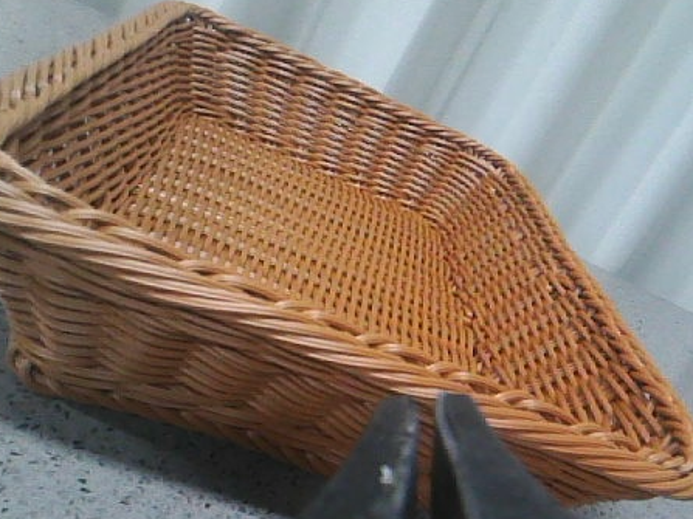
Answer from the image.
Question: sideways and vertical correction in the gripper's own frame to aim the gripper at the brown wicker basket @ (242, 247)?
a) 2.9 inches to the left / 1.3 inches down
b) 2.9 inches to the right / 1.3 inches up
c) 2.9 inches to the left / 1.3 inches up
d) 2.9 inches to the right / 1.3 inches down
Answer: a

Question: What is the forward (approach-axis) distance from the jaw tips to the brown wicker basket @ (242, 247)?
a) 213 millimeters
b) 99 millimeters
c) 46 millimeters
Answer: a

